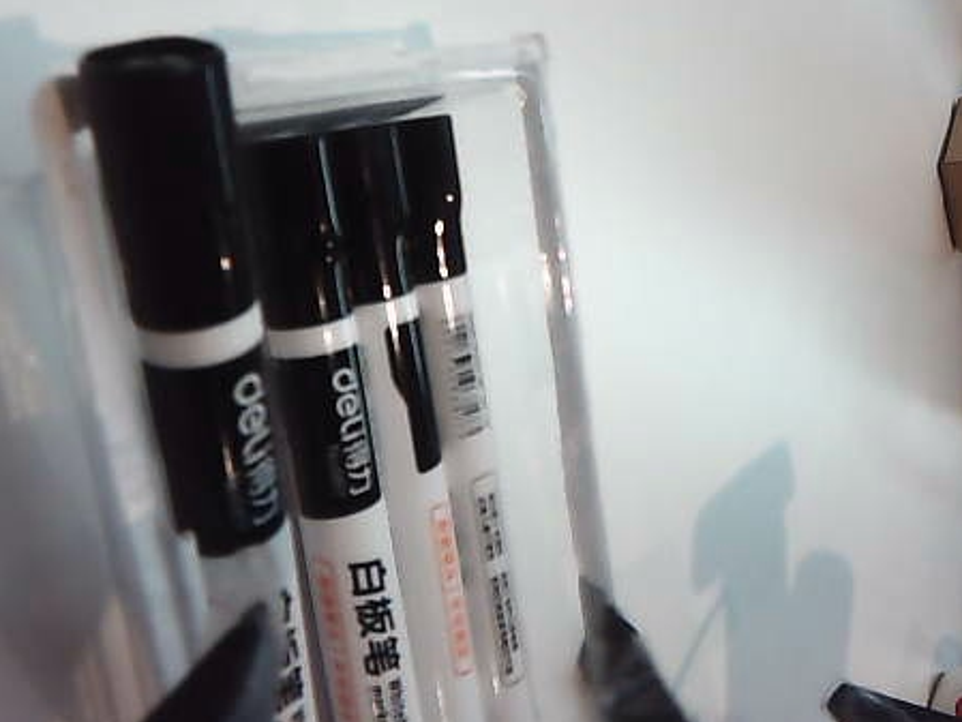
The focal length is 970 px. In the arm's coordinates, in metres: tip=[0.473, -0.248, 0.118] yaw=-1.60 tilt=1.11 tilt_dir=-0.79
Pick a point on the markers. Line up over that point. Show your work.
Markers: at (352, 446)
Spot straight below the gripper: (37, 577)
Gap right in the image: about 0.041 m
Gap up in the image: about 0.019 m
Image right, in the arm's axes = (cos(yaw), sin(yaw)) = (cos(-1.60), sin(-1.60)) = (-0.029, -1.000)
Image up, in the arm's axes = (-sin(yaw), cos(yaw)) = (1.000, -0.029)
Move = gap right * image right + gap up * image up = 0.041 * (-0.029, -1.000) + 0.019 * (1.000, -0.029) = (0.018, -0.042) m
Goal = tip + move = (0.473, -0.248) + (0.018, -0.042) = (0.491, -0.290) m
Distance to move = sqrt(0.018^2 + (-0.042)^2) = 0.046 m
Already lined up (within 0.02 m)? 0.046 >= 0.02, so no
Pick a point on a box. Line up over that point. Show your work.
Box: at (547, 277)
Spot straight below the gripper: (37, 577)
Gap right in the image: about 0.115 m
Gap up in the image: about 0.060 m
Image right, in the arm's axes = (cos(yaw), sin(yaw)) = (cos(-1.60), sin(-1.60)) = (-0.029, -1.000)
Image up, in the arm's axes = (-sin(yaw), cos(yaw)) = (1.000, -0.029)
Move = gap right * image right + gap up * image up = 0.115 * (-0.029, -1.000) + 0.060 * (1.000, -0.029) = (0.057, -0.117) m
Goal = tip + move = (0.473, -0.248) + (0.057, -0.117) = (0.530, -0.365) m
Distance to move = sqrt(0.057^2 + (-0.117)^2) = 0.130 m
Already lined up (within 0.02 m)? 0.130 >= 0.02, so no
